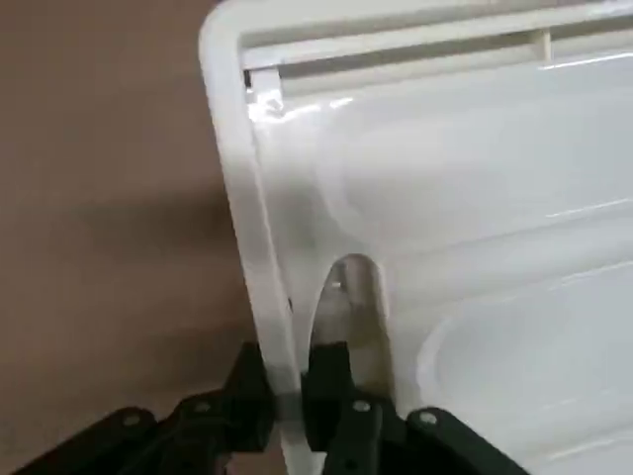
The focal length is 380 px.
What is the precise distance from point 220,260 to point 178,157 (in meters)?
0.052

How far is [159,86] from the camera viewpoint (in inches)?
6.68

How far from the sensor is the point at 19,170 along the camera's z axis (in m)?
0.170

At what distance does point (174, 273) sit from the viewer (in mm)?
185

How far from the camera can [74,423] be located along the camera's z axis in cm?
19.4

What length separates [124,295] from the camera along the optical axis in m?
0.184

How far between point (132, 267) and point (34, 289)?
0.154 ft

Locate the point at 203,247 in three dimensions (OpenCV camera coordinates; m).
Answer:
(-0.056, 0.003, 0.184)

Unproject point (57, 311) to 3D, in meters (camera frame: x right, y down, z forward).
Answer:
(-0.126, 0.034, 0.183)

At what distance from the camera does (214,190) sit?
18.0 cm

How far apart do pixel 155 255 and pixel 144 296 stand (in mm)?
21

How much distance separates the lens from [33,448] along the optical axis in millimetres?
194

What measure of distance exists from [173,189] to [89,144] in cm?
4.1

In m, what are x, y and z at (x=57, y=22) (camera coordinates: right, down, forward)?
(-0.111, -0.093, 0.161)

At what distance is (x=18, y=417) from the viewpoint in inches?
7.49

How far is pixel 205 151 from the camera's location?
0.176 metres

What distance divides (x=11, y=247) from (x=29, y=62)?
0.271 ft

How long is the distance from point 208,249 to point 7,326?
10.3 cm
